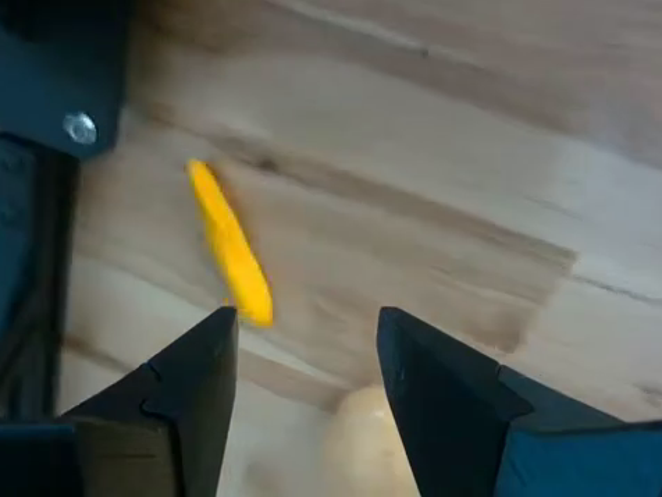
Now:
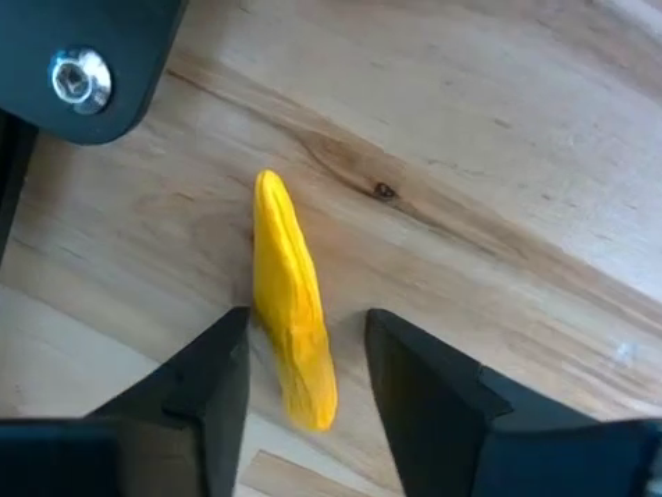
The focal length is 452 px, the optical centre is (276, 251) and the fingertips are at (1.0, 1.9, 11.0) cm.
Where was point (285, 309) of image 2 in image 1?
[227, 254]
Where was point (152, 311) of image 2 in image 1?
[162, 259]
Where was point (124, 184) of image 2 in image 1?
[127, 181]
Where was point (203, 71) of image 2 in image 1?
[154, 110]
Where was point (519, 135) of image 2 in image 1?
[341, 118]
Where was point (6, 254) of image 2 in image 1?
[75, 231]
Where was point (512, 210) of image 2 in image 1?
[349, 165]
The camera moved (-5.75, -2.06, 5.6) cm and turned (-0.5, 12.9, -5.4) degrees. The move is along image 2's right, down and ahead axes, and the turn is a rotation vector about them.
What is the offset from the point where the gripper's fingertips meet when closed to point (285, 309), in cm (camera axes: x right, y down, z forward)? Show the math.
Match in image 1: (227, 254)
Lens distortion: small
Without the rotation = (227, 254) rotated by (0.5, -12.9, 5.4) degrees = (120, 240)
Parallax in x = 120 - 285 = -165 px
Pixels from centre = 120 - 276 = -156 px
Depth = (focal length * move right - pixels from centre * move ahead) / parallax = (452 * (-5.75) - (-156) * 5.6) / (-165) = (-2599 - (-873.6)) / (-165) = -1725.4 / (-165) = 10.5 cm
Right of the camera = (x - centre x) * depth / focal length = (285 - 276) * 10.5 / 452 = 0.2 cm
Down from the camera = (y - centre y) * depth / focal length = (309 - 251) * 10.5 / 452 = 1.3 cm
From the fingertips = (right, down, depth) - fingertips = (0.2, 1.3, 10.5) - (1.0, 1.9, 11.0) = (-0.8, -0.6, -0.5) cm
Between the fingers? yes
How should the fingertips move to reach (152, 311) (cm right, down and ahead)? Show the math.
Match in image 1: (162, 259)
Lens distortion: small
Without the rotation = (162, 259) rotated by (0.5, -12.9, 5.4) degrees = (45, 239)
Parallax in x = 45 - 152 = -107 px
Pixels from centre = 45 - 276 = -231 px
Depth = (focal length * move right - pixels from centre * move ahead) / parallax = (452 * (-5.75) - (-231) * 5.6) / (-107) = (-2599 - (-1293.6)) / (-107) = -1305.4 / (-107) = 12.2 cm
Right of the camera = (x - centre x) * depth / focal length = (152 - 276) * 12.2 / 452 = -3.3 cm
Down from the camera = (y - centre y) * depth / focal length = (311 - 251) * 12.2 / 452 = 1.6 cm
From the fingertips = (right, down, depth) - fingertips = (-3.3, 1.6, 12.2) - (1.0, 1.9, 11.0) = (-4.3, -0.3, 1.2) cm
Between the fingers? maybe
